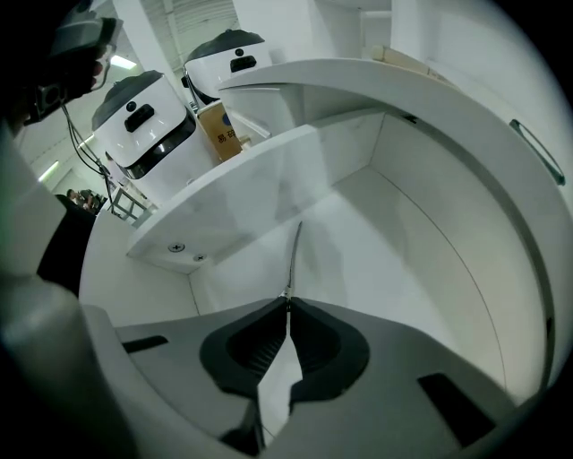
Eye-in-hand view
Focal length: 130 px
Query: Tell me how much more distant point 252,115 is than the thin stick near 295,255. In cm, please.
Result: 3.8 centimeters.
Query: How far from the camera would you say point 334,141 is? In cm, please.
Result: 10.7 centimeters.
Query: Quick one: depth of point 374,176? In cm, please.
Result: 15.9 centimeters.
